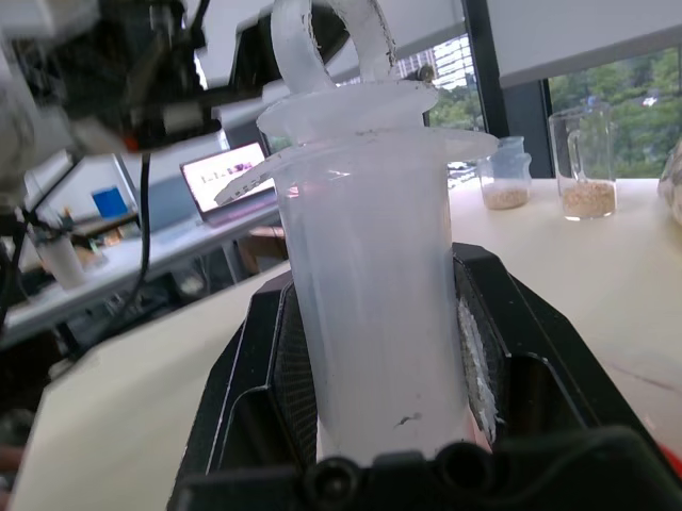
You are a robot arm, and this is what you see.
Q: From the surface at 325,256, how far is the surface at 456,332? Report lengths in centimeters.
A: 2.9 centimeters
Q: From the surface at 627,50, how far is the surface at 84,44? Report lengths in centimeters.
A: 73.9 centimeters
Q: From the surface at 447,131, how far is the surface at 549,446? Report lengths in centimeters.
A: 5.2 centimeters
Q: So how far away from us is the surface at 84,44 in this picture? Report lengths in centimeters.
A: 17.4 centimeters
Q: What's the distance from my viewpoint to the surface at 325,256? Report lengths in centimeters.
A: 7.7 centimeters
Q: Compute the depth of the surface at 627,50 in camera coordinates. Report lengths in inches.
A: 24.8 inches
